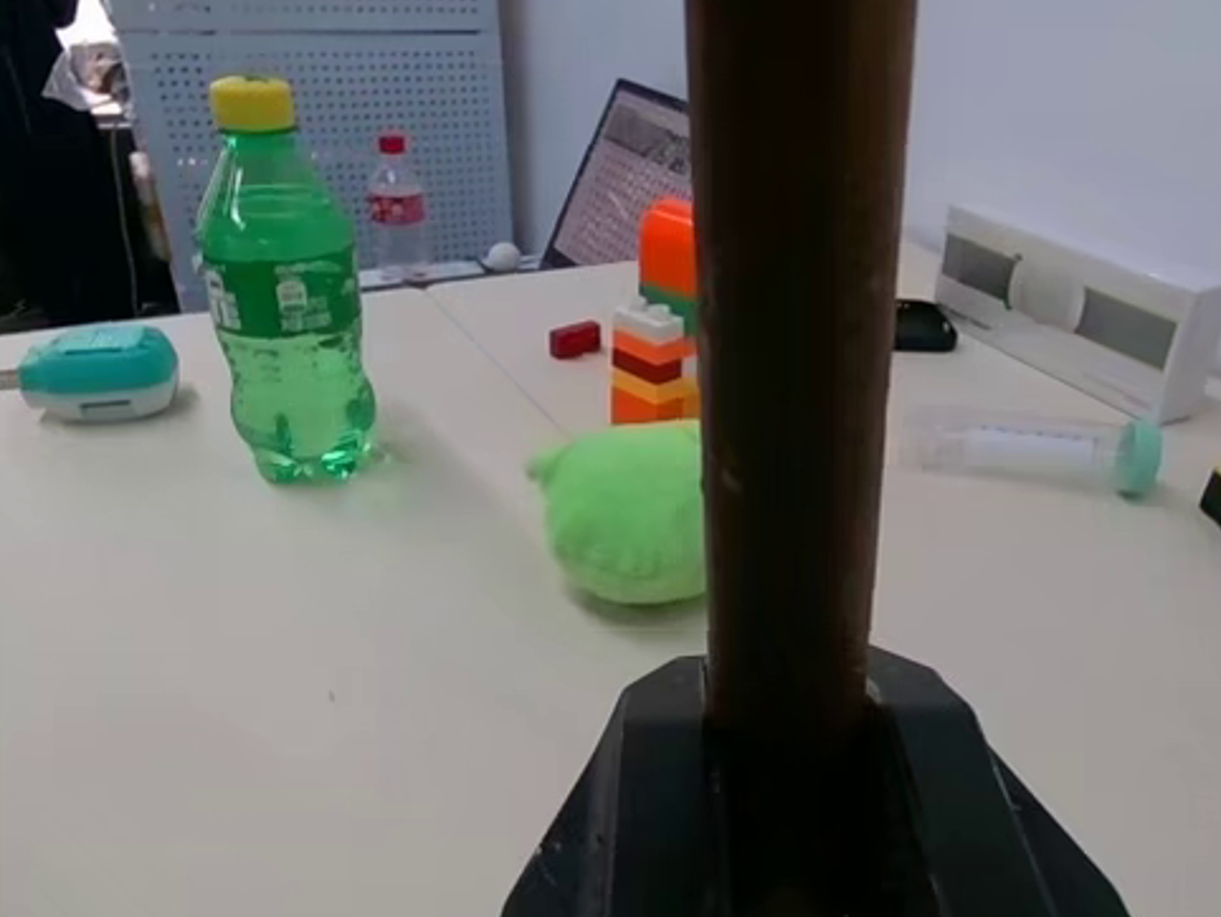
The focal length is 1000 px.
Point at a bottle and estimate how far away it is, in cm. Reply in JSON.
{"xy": [269, 229], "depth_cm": 40.1}
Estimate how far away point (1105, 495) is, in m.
0.464
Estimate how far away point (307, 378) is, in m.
0.432
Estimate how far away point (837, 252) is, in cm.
6.2
